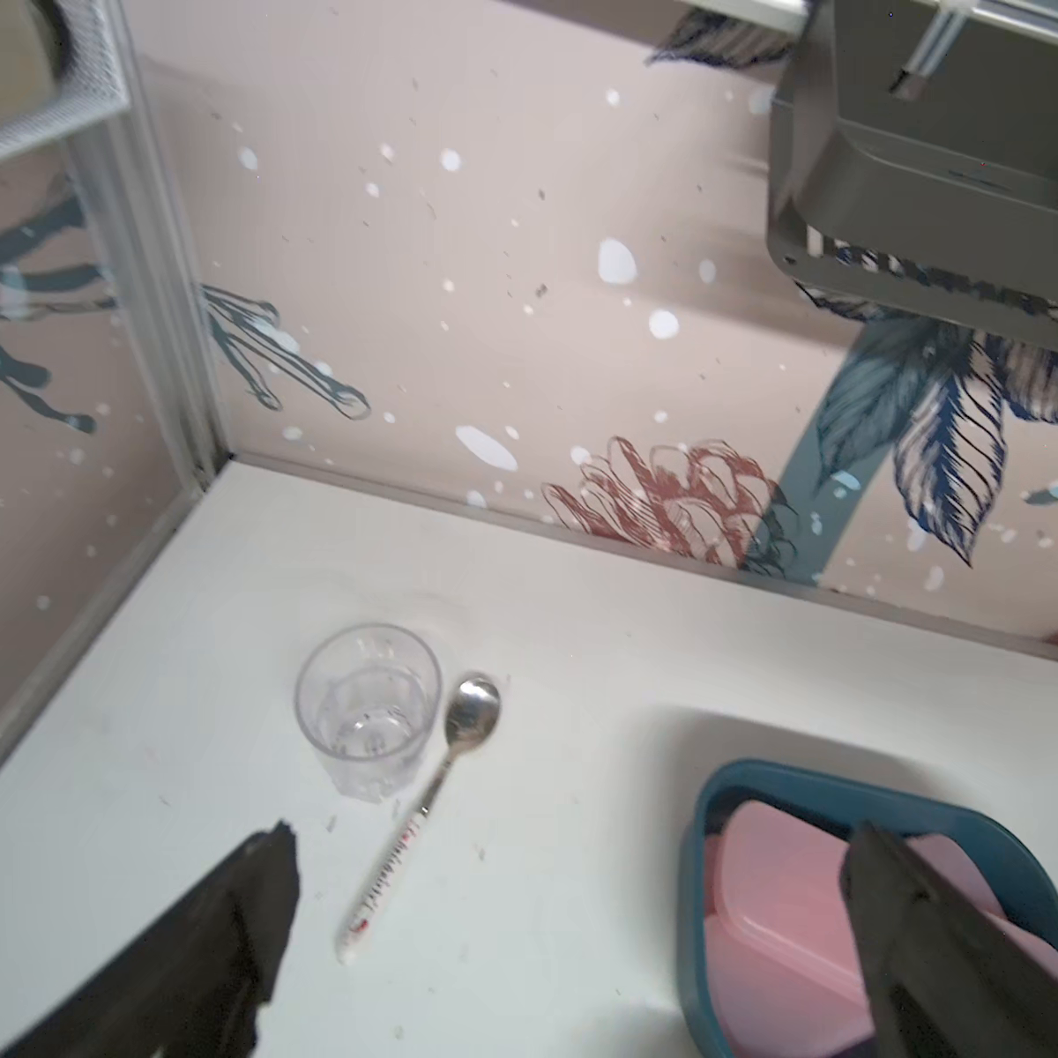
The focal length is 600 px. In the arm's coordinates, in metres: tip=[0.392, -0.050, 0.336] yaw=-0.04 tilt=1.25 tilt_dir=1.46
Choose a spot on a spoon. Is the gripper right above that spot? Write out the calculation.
Spoon: pixel (430, 796)
Spot straight below the gripper: (448, 1052)
Error right in the picture ≈ -0.030 m
Error up in the picture ≈ 0.123 m
Picture right, in the arm's axes = (cos(yaw), sin(yaw)) = (cos(-0.04), sin(-0.04)) = (0.999, -0.040)
Picture up, in the arm's axes = (-sin(yaw), cos(yaw)) = (0.040, 0.999)
Move = error right × picture right + error up × picture up = -0.030 × (0.999, -0.040) + 0.123 × (0.040, 0.999) = (-0.025, 0.124) m
Target = tip + move = (0.392, -0.050) + (-0.025, 0.124) = (0.367, 0.074) m
Distance to move = √((-0.025)² + 0.124²) = 0.126 m
Lined up (within 0.02 m)? 0.126 ≥ 0.02, so no
